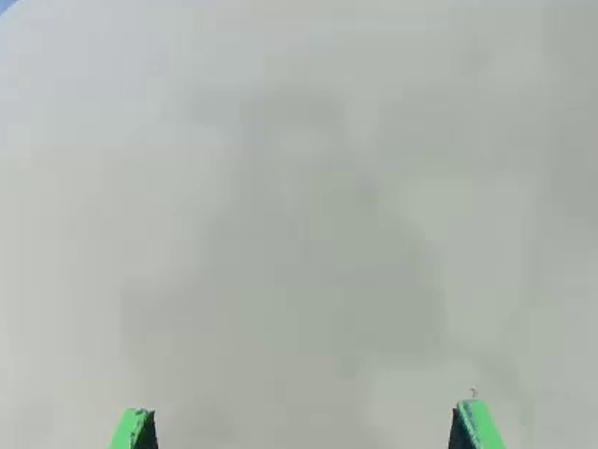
| camera depth of pixel (x=391, y=35) | 11 inches |
| distance camera to pixel (x=362, y=263) | 10 inches |
| pixel (x=456, y=350)–pixel (x=39, y=96) distance | 11 inches |
